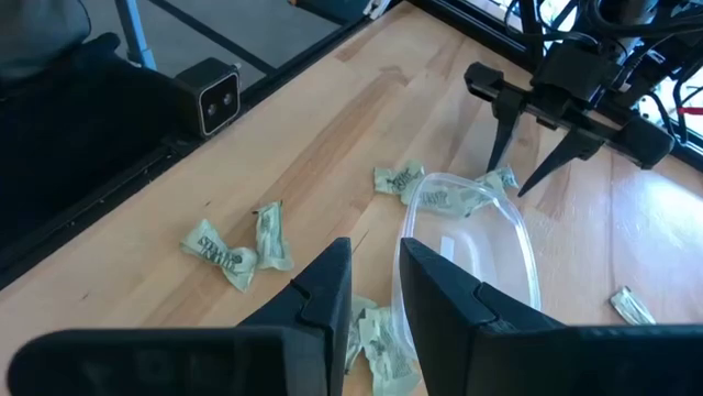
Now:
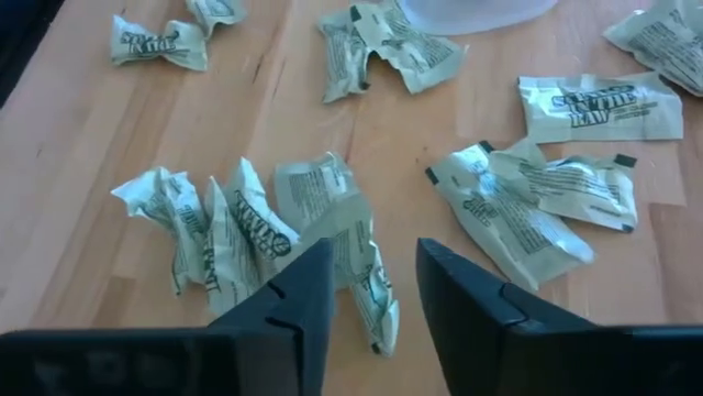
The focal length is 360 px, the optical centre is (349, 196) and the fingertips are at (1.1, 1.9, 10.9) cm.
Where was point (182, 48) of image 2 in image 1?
[238, 271]
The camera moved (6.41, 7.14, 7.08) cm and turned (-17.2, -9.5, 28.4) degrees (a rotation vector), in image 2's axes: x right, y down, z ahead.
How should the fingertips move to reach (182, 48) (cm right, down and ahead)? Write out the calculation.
In image 1: (238, 271)
Lens distortion: small
Corrected for the turn = (238, 271) rotated by (17.2, 9.5, -28.4) degrees = (321, 192)
Parallax in y = 192 - 48 = 144 px
Pixels from centre = 192 - 196 = -4 px
Depth = (focal length × move down - pixels from centre × move ahead) / parallax = (360 × 7.14 - (-4) × 7.08) / 144 = (2570.4 - (-28.32)) / 144 = 2598.72 / 144 = 18.0 cm
Right of the camera = (x - centre x) × depth / focal length = (182 - 349) × 18.0 / 360 = -8.3 cm
Down from the camera = (y - centre y) × depth / focal length = (48 - 196) × 18.0 / 360 = -7.4 cm
From the fingertips = (right, down, depth) - fingertips = (-8.3, -7.4, 18.0) - (1.1, 1.9, 10.9) = (-9.4, -9.3, 7.1) cm
If I closed now, would that point be between the fingertips? no
